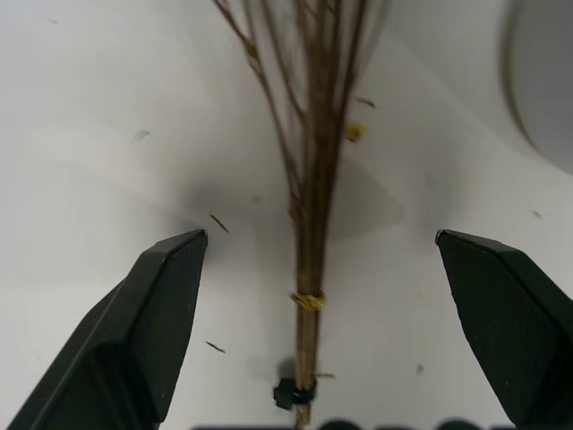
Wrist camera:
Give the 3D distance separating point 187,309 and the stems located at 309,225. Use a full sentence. A string stretched from point 187,309 to the stems located at 309,225 would measure 4.2 centimeters.
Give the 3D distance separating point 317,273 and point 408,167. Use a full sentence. A string stretched from point 317,273 to point 408,167 would measure 4.3 centimeters.
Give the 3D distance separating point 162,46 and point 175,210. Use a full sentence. A string stretched from point 162,46 to point 175,210 would measure 4.5 centimeters.
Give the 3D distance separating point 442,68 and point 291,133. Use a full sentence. A string stretched from point 442,68 to point 291,133 would measure 4.9 centimeters.
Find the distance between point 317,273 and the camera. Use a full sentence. Measured from the camera, point 317,273 is 10.8 centimeters away.
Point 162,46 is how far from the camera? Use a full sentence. The z-distance from the camera to point 162,46 is 9.3 centimeters.
